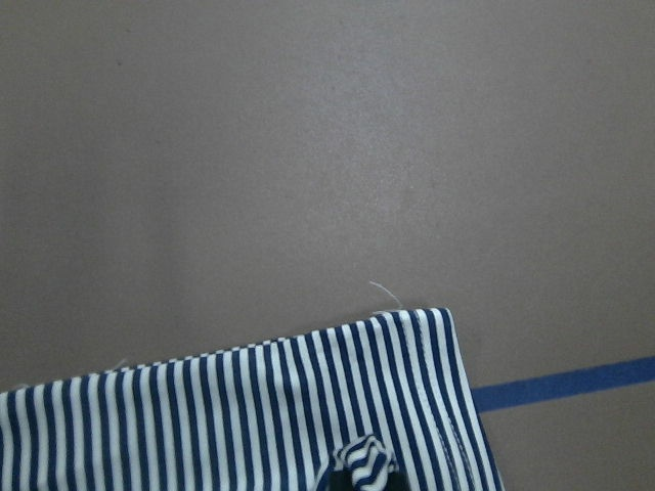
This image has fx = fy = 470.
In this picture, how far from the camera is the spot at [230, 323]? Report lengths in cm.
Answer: about 20.1 cm
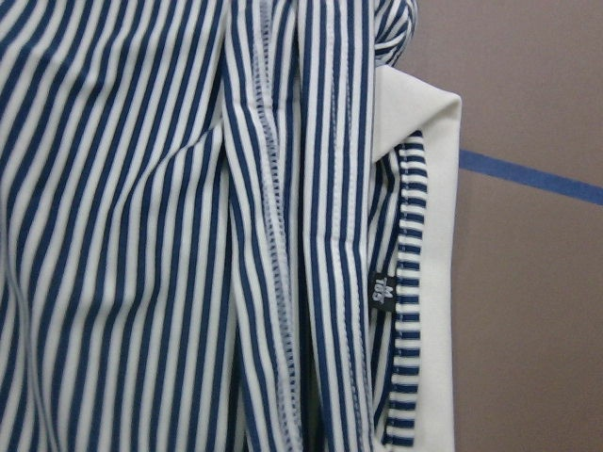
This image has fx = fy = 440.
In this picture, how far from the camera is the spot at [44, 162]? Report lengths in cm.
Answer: about 15.2 cm
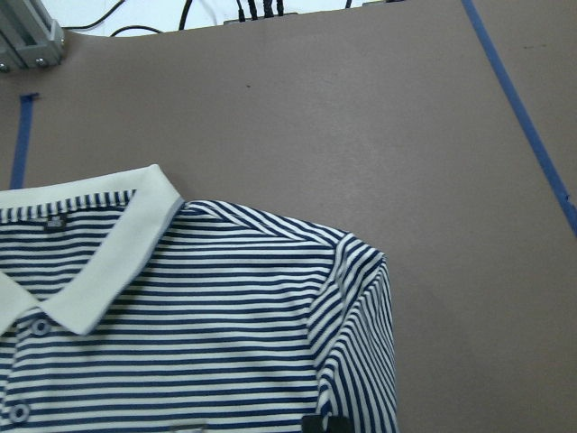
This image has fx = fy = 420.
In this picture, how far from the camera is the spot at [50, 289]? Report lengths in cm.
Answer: about 27.9 cm
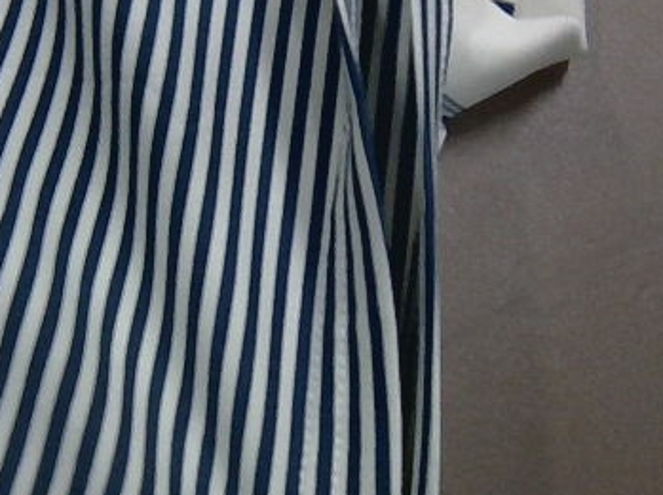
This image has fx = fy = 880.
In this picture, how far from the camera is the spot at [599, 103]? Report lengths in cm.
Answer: about 22.8 cm
